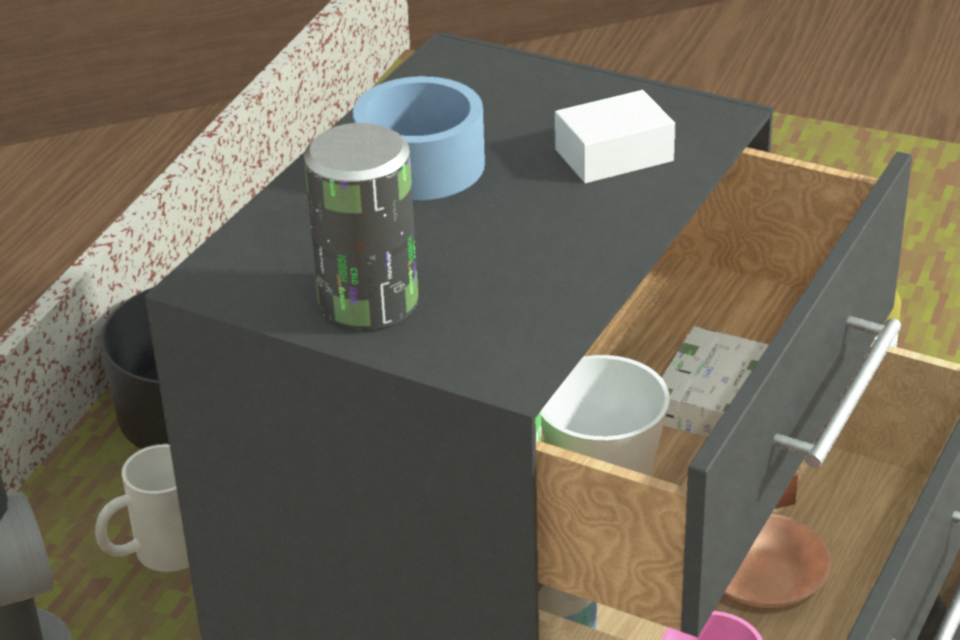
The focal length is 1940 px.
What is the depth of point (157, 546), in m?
1.716
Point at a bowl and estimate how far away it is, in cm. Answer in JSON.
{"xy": [782, 565], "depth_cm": 148.7}
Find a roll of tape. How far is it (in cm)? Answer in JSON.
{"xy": [431, 114], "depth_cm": 143.6}
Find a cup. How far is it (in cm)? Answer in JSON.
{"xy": [609, 411], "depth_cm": 135.1}
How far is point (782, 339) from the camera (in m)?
1.250
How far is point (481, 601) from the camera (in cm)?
130.2
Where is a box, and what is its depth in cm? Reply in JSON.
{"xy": [614, 136], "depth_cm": 138.0}
